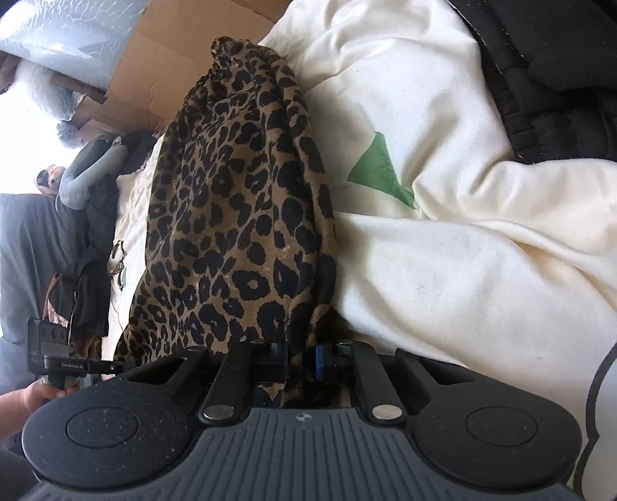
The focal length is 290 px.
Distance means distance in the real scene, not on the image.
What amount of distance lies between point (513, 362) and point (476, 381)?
2.8 centimetres

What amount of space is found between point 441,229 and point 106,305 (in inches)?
28.74

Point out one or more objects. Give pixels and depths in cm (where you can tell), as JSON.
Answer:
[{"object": "quilt", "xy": [462, 251], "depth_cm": 9.9}, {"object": "black garment", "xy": [547, 77]}, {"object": "cloth", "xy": [239, 216]}]

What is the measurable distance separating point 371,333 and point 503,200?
0.080m

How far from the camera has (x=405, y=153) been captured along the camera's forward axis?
5.05 inches

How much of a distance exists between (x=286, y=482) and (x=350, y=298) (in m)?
0.091

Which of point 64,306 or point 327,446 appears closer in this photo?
point 327,446

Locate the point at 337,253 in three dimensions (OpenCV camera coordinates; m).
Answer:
(0.014, -0.005, 0.132)

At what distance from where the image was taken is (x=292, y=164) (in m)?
0.139

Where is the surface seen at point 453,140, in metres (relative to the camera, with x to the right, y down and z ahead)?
(0.067, -0.056, 0.111)

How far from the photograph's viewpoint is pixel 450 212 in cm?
11.7

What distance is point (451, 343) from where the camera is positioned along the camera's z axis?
0.314ft

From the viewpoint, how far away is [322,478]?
0.130ft

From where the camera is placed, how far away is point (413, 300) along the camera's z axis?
0.364 ft

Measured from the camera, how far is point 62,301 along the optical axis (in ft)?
1.782

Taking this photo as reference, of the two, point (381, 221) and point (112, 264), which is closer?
point (381, 221)

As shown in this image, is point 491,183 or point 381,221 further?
point 381,221

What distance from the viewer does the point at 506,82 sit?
0.088 m
